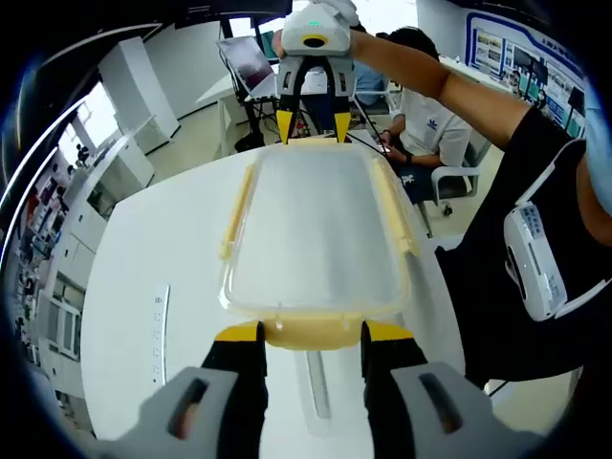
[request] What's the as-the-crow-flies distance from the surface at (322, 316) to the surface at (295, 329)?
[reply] 18 mm
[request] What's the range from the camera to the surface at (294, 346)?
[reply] 108 mm
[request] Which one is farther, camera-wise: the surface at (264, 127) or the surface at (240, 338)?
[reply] The surface at (264, 127)
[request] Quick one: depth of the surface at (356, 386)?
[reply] 230 mm
